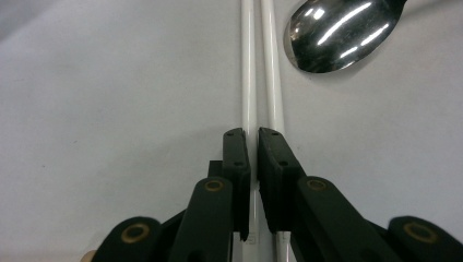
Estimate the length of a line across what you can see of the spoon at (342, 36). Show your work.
Real size: about 4.6 cm
Edge pixels: (284, 36), (387, 36)
Size in the image = 387 - 284 = 103 px
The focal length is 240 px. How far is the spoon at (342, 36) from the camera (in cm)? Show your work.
Distance = focal length * real size / size in the image = 240 * 4.6 / 103 = 10.7 cm
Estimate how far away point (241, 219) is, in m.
0.075
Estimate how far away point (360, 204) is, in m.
0.112
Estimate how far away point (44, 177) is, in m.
0.106
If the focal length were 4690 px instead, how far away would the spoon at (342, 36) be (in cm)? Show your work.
Distance = focal length * real size / size in the image = 4690 * 4.6 / 103 = 209.5 cm
